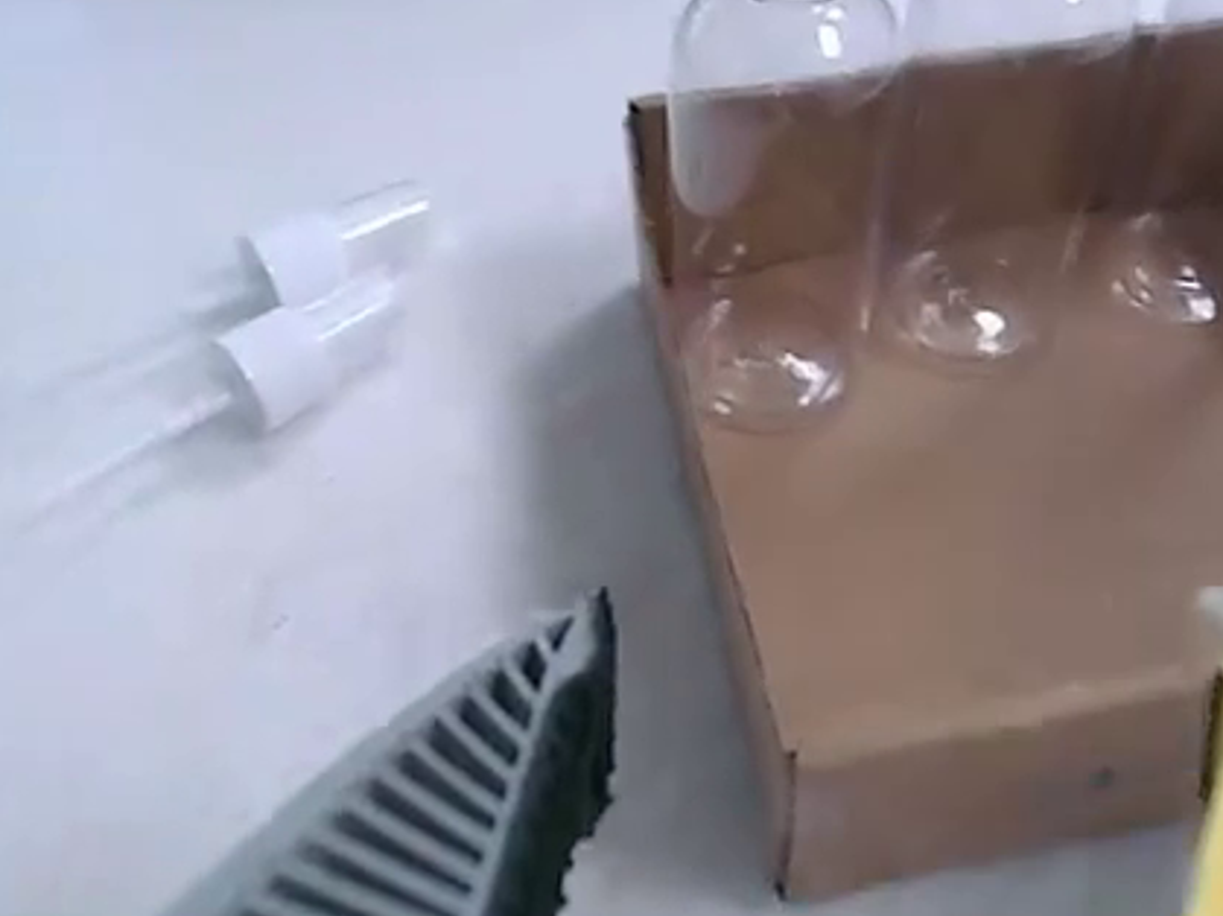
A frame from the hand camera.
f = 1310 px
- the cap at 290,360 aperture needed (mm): 25
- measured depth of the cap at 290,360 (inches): 13.4
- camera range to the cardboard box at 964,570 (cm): 31.5
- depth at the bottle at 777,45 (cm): 27.5
